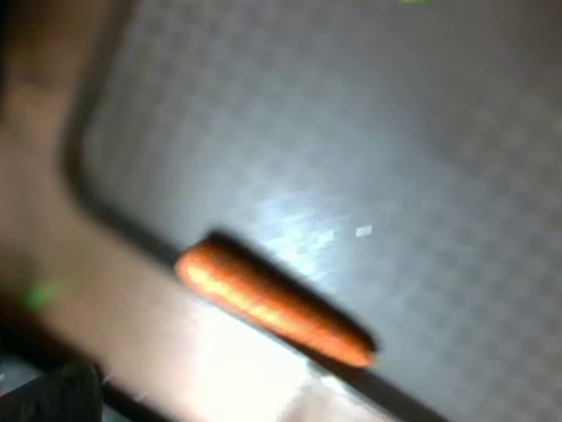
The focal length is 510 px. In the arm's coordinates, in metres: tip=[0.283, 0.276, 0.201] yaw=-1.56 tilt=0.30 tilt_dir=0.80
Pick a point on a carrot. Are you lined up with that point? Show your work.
Carrot: pixel (218, 267)
Where the gripper would land: (411, 199)
Error right in the image ≈ -0.115 m
Error up in the image ≈ -0.044 m
Image right, in the arm's axes = (cos(yaw), sin(yaw)) = (cos(-1.56), sin(-1.56)) = (0.011, -1.000)
Image up, in the arm's axes = (-sin(yaw), cos(yaw)) = (1.000, 0.011)
Move = error right * image right + error up * image up = -0.115 * (0.011, -1.000) + (-0.044) * (1.000, 0.011) = (-0.045, 0.115) m
Target = tip + move = (0.283, 0.276) + (-0.045, 0.115) = (0.238, 0.391) m
Distance to move = sqrt((-0.045)^2 + 0.115^2) = 0.123 m
Lined up (within 0.02 m)? 0.123 >= 0.02, so no
